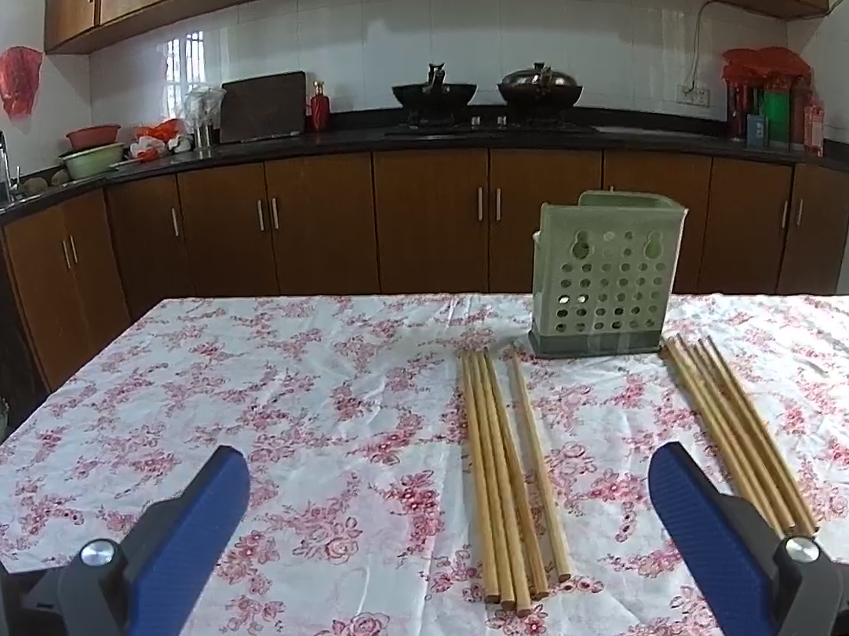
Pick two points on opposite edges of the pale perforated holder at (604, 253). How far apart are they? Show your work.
Real span ≈ 15.7 cm
Edge pixels: (606, 354), (611, 191)
Apparent span = √((611 - 606)² + (354 - 191)²) = 163 px
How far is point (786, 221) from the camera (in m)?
1.523
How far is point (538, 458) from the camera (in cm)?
30.8
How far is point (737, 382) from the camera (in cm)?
37.4
